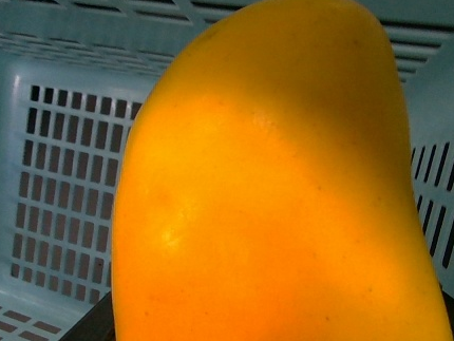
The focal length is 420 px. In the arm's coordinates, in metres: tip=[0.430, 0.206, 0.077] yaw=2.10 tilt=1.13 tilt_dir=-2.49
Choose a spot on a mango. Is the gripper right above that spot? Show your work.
Mango: pixel (281, 226)
Spot straight below the gripper: (262, 272)
Error right in the picture: about 0.009 m
Error up in the picture: about -0.008 m, ignoring height (the point only appears above the landing spot because of the viewpoint)
Picture right, in the arm's axes = (cos(yaw), sin(yaw)) = (cos(2.10), sin(2.10)) = (-0.505, 0.863)
Picture up, in the arm's axes = (-sin(yaw), cos(yaw)) = (-0.863, -0.505)
Move = error right * picture right + error up * picture up = 0.009 * (-0.505, 0.863) + (-0.008) * (-0.863, -0.505) = (0.002, 0.012) m
Goal = tip + move = (0.430, 0.206) + (0.002, 0.012) = (0.432, 0.218) m
Distance to move = sqrt(0.002^2 + 0.012^2) = 0.012 m
Lined up (within 0.02 m)? 0.012 < 0.02, so yes
